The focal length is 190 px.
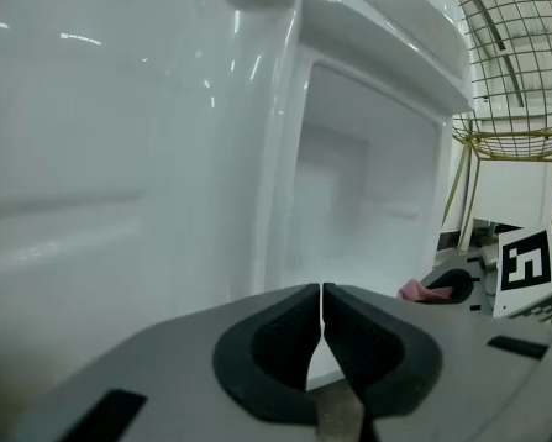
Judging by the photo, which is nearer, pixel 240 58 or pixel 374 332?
pixel 374 332

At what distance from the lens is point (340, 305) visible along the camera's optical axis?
89 millimetres

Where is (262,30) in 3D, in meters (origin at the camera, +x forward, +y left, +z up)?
(0.088, 0.016, 0.124)

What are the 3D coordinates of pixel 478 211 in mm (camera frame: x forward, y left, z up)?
(625, -1038, 8)

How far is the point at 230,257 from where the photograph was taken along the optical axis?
124 mm

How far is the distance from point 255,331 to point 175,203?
79 millimetres

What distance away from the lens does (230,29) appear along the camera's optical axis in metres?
0.08

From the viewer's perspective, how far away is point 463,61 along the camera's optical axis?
104 mm

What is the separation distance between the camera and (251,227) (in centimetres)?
12.2

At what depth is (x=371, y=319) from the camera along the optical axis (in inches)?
2.63

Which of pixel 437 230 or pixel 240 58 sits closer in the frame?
pixel 240 58

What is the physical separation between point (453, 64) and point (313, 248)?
1.245 ft

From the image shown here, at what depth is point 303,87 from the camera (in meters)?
0.14

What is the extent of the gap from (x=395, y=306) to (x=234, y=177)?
0.364 ft

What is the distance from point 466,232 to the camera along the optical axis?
68.9cm

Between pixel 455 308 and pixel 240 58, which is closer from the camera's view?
pixel 240 58

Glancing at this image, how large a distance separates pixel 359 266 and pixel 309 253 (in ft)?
0.39
